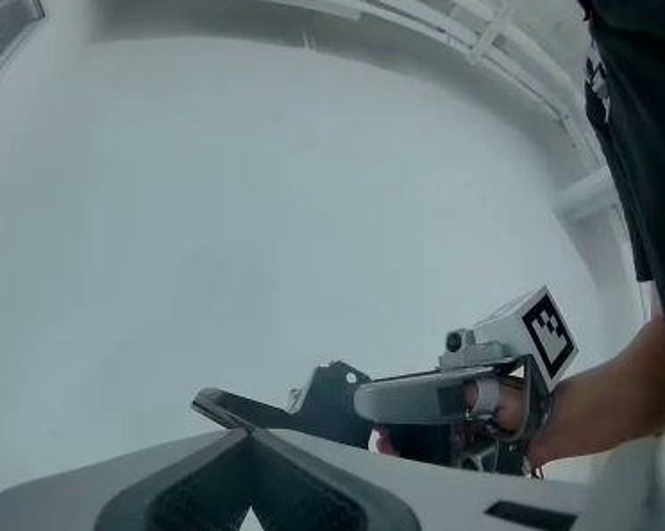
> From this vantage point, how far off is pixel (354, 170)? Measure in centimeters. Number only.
101.3
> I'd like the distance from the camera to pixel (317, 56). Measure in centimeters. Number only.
121.6
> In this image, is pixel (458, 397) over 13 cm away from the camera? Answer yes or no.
yes
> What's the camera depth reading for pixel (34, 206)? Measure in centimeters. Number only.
52.2
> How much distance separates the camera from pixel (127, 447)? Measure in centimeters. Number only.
45.6
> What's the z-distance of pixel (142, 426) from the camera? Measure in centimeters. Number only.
49.1
